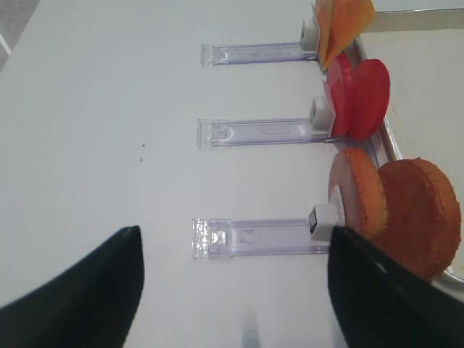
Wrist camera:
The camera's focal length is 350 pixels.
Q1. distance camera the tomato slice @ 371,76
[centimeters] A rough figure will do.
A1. 33 centimeters

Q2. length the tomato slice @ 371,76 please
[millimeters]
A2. 77 millimeters

